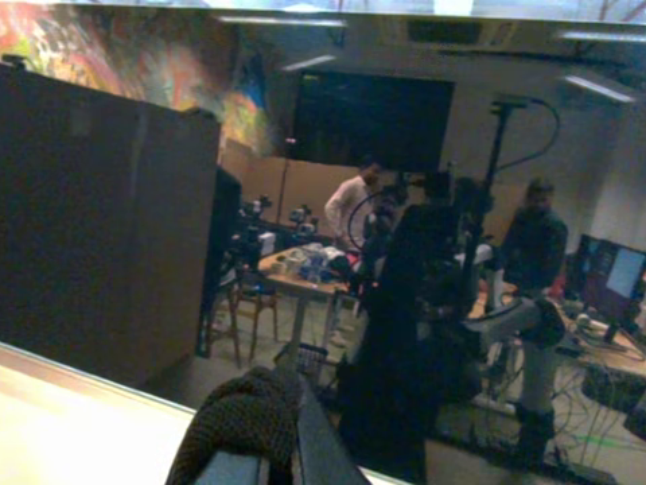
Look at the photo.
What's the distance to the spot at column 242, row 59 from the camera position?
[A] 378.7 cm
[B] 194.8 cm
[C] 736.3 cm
A

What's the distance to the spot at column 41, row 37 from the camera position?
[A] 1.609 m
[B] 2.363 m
B

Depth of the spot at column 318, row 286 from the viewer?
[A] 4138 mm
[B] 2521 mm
B

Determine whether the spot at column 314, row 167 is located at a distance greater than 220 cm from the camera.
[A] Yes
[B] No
A

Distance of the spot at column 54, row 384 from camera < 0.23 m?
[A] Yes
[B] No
B

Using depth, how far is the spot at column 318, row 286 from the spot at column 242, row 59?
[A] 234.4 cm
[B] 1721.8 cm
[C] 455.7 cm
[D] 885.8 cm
A

